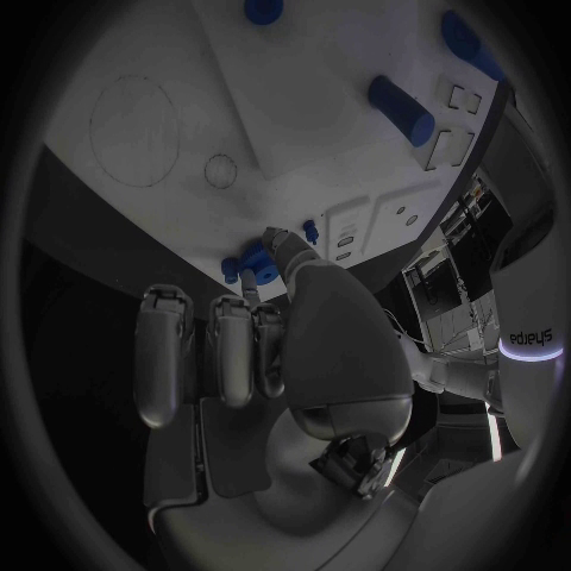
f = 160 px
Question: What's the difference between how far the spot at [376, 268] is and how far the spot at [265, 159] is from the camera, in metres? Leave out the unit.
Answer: 0.266

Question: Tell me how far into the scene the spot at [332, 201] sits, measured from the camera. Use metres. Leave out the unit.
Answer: 0.148

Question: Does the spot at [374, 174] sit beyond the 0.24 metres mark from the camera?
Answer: Nope.

